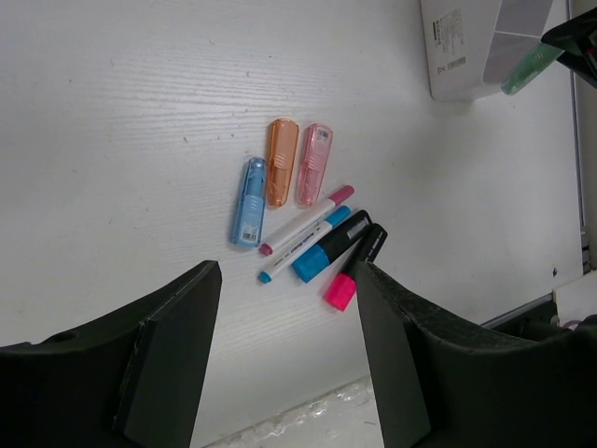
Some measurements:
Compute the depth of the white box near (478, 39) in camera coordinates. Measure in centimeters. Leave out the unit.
39.4
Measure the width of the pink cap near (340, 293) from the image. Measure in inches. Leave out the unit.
1.0
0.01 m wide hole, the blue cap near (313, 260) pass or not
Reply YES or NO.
NO
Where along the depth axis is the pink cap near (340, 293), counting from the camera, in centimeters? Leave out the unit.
38.6
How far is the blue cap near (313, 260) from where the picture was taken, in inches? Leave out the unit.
14.5
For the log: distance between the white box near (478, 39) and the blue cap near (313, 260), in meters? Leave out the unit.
0.300
